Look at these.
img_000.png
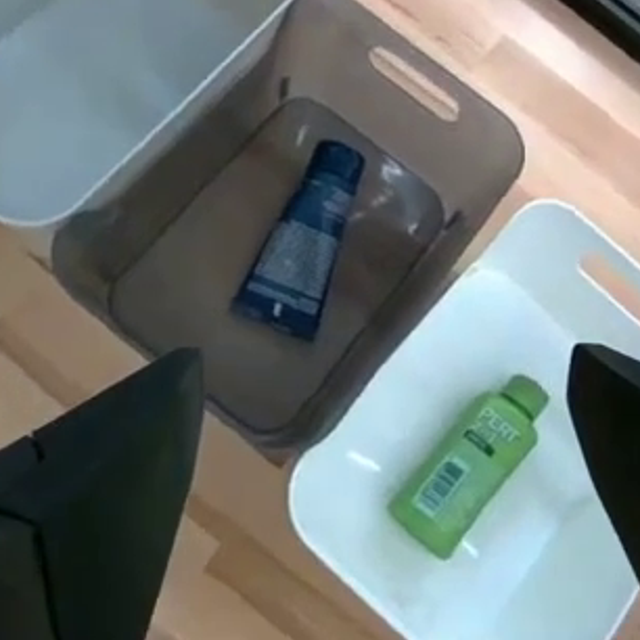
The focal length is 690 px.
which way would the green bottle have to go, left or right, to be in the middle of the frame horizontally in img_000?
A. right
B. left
B.
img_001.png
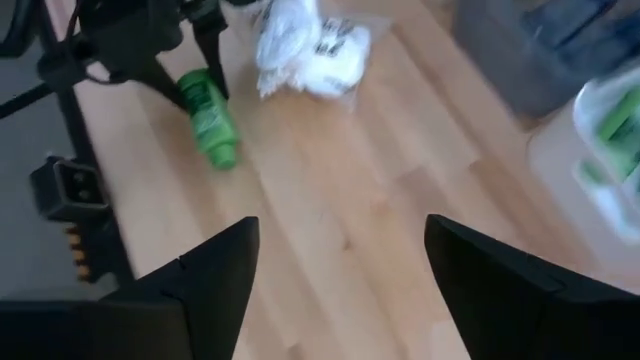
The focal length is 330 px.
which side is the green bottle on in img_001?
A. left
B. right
A.
